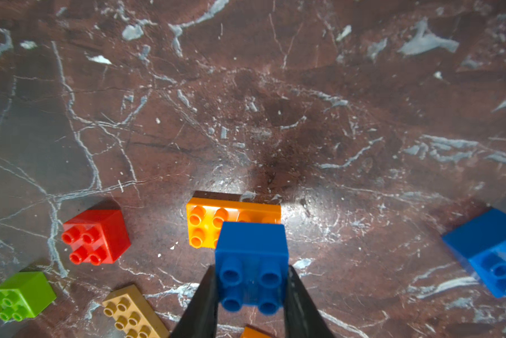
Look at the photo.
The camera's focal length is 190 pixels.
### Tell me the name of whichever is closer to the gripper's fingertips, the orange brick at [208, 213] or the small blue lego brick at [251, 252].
The small blue lego brick.

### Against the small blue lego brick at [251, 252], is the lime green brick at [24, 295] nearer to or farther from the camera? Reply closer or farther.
Farther.

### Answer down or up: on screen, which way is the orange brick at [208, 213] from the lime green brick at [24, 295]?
Up.

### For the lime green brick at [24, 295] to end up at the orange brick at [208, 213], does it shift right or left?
Right.

